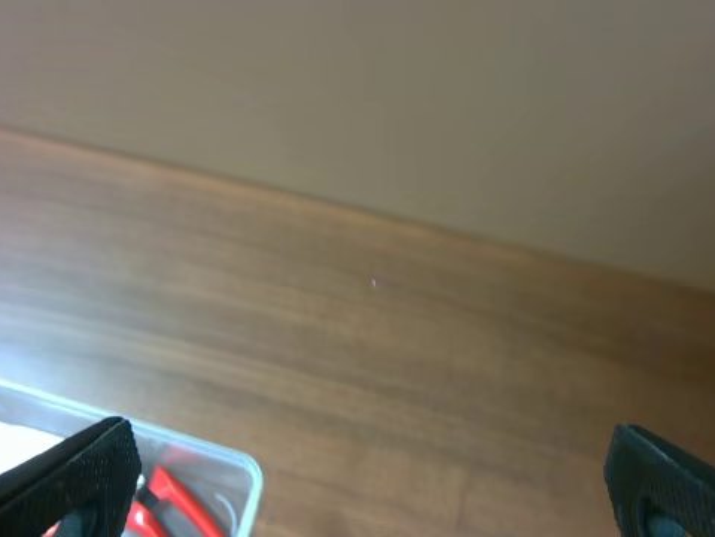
TCP lateral offset to the red handle located at (178, 501) (inches; use signs: + is left): 6.6
the red handle located at (178, 501) forward distance from tips along the gripper's axis (inches): 8.6
